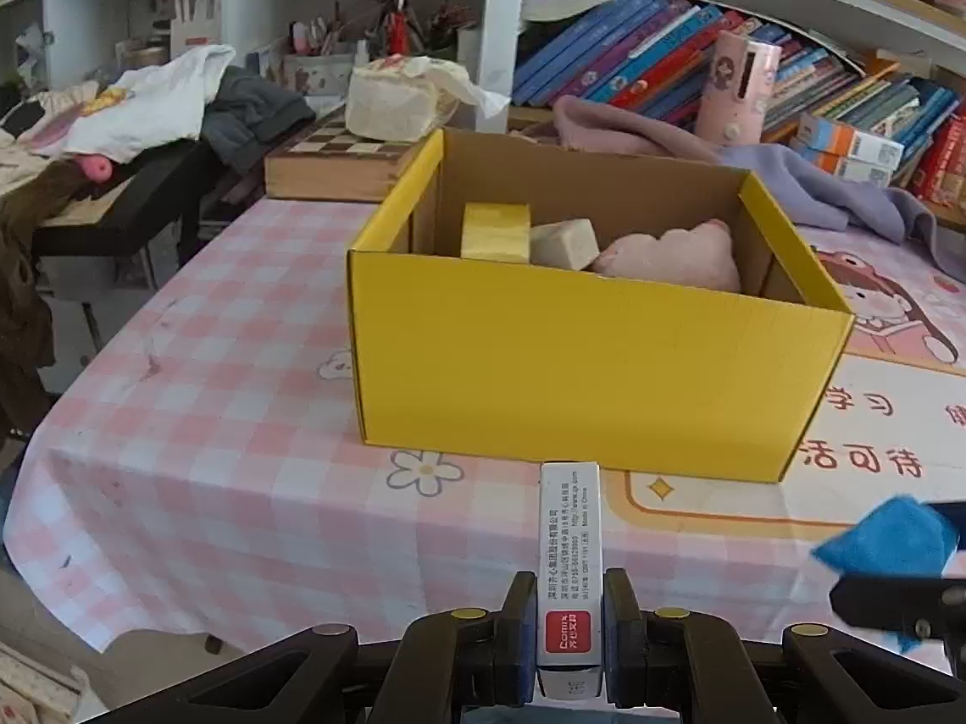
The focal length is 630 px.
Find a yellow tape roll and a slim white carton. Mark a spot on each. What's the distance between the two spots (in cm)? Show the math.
Yellow tape roll: at (496, 230), depth ~ 37.9 cm
Slim white carton: at (569, 569), depth ~ 13.4 cm
Difference in the image plane ~ 16.3 cm
Depth difference = 37.9 - 13.4 = 24.5 cm
Straight-line distance = sqrt(difference in the image plane**2 + depth difference**2) = sqrt(16.3**2 + 24.5**2) = 29.4 cm
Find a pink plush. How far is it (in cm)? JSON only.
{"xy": [673, 256], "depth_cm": 42.0}
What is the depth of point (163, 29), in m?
0.805
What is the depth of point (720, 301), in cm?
27.5
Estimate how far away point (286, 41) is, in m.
0.779
